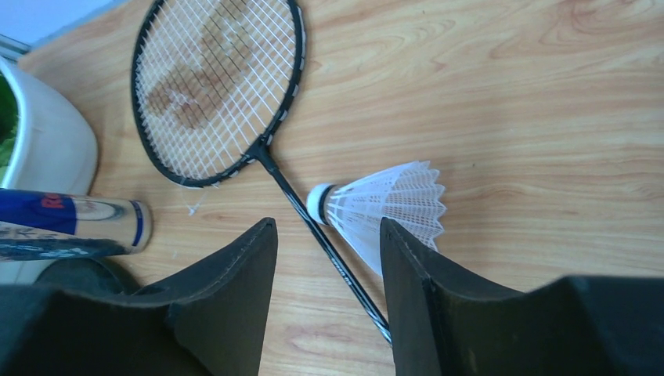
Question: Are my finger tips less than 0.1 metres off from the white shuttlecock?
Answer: Yep

